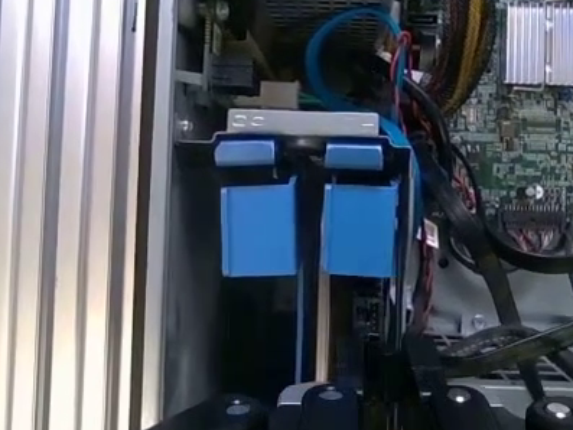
1. From this vantage point, how far off is the point at column 435, row 310?
[1] 12 inches
[2] 6 inches
[1] 12 inches
2. Compute the norm of the vector from the point at column 435, row 310 to the point at column 178, row 424.
[1] 4 inches
[2] 19 inches
[3] 38 inches
[4] 9 inches
[4] 9 inches
3. Depth to the point at column 71, row 284, please.
[1] 13 inches
[2] 6 inches
[1] 13 inches
4. Which is the more distant of the point at column 468, row 410 and the point at column 113, row 248?
[1] the point at column 113, row 248
[2] the point at column 468, row 410
[1] the point at column 113, row 248
5. Please report the distance between the lens and the point at column 178, row 424. (Unit: inches) Roughly is fine.
4 inches
6. Which one is less deep in the scene, the point at column 158, row 406 or the point at column 113, row 29?
[1] the point at column 113, row 29
[2] the point at column 158, row 406
[2] the point at column 158, row 406
7. How far from the point at column 158, row 406 is the point at column 113, row 29?
[1] 5 inches
[2] 10 inches
[2] 10 inches
